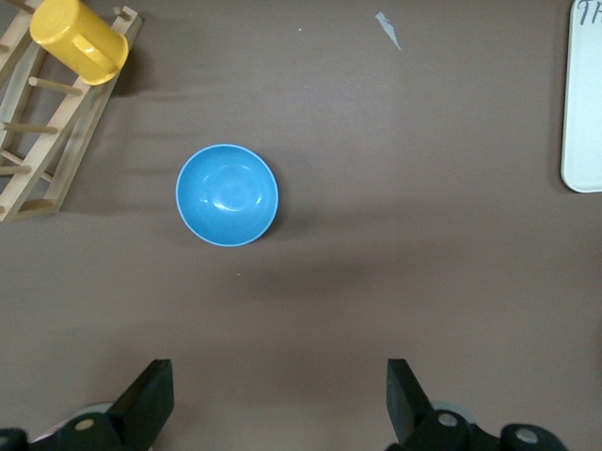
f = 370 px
Compute the depth difference, the tray at x=585, y=102 minus the point at x=82, y=44.
(a) 5.5 cm (b) 9.8 cm
Answer:
(b) 9.8 cm
Guess how far the blue bowl at x=226, y=194 is from the lens.
(a) 51.0 cm (b) 27.4 cm
Answer:
(a) 51.0 cm
Depth order question: does the point at x=134, y=308 come after the point at x=184, y=214 going away from the camera?
(a) Yes (b) No
Answer:
(a) Yes
What's the range from the camera to the point at x=310, y=101?
(a) 308.7 cm (b) 167.8 cm (c) 91.2 cm (d) 49.6 cm
Answer:
(d) 49.6 cm
What's the distance from my viewpoint to the point at x=266, y=356?
(a) 57.4 cm (b) 26.8 cm (c) 123.0 cm
Answer:
(a) 57.4 cm
What's the depth of the point at x=456, y=367 in this frame?
(a) 15.7 cm (b) 107.7 cm (c) 29.8 cm (d) 56.7 cm
Answer:
(d) 56.7 cm
Please report the distance between the lens and the point at x=213, y=79.
(a) 14.0 cm (b) 26.3 cm (c) 7.4 cm (d) 49.4 cm
Answer:
(d) 49.4 cm
Compute the norm of the vector from the tray at x=585, y=102 to the point at x=310, y=101.
(a) 154.4 cm (b) 75.3 cm (c) 36.8 cm (d) 316.6 cm
Answer:
(c) 36.8 cm
